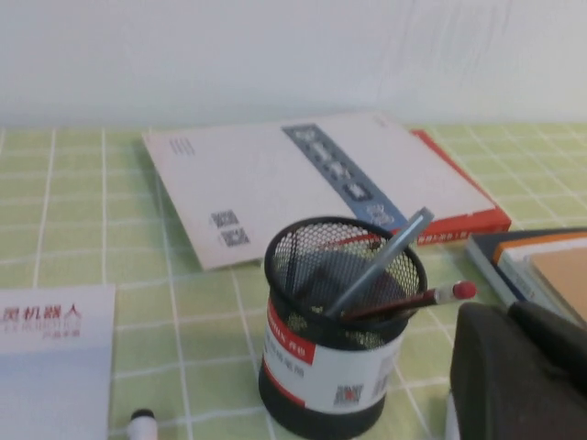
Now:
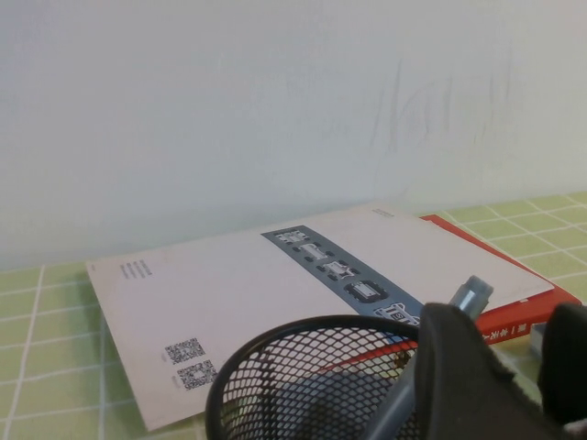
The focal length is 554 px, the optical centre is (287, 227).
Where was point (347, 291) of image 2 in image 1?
[343, 189]
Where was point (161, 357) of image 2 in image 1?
[209, 221]
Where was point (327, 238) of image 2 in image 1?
[333, 141]
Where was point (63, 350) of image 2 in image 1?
[132, 204]
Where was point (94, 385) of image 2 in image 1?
[159, 233]
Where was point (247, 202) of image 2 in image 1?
[271, 98]
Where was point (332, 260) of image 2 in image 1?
[335, 161]
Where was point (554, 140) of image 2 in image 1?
[535, 77]
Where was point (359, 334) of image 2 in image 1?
[352, 229]
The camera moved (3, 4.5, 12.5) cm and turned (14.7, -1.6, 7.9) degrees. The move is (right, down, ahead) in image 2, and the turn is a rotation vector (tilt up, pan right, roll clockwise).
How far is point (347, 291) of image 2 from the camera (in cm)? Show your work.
Match in image 1: (343, 189)
Lens distortion: small
Without the rotation = (343, 189) rotated by (-14.7, 1.6, -7.9) degrees = (364, 323)
Parallax in y = 323 - 291 = 32 px
Pixels from centre = 323 - 227 = 96 px
Depth = (focal length * move down - pixels from centre * move ahead) / parallax = (554 * 4.5 - 96 * 12.5) / 32 = (2493 - 1200) / 32 = 1293 / 32 = 40.4 cm
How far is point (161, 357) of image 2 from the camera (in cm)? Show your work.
Match in image 1: (209, 221)
Lens distortion: small
Without the rotation = (209, 221) rotated by (-14.7, 1.6, -7.9) degrees = (232, 375)
Parallax in x = 232 - 161 = 71 px
Pixels from centre = 232 - 287 = -55 px
Depth = (focal length * move right - pixels from centre * move ahead) / parallax = (554 * 3 - (-55) * 12.5) / 71 = (1662 - (-687.5)) / 71 = 2349.5 / 71 = 33.1 cm
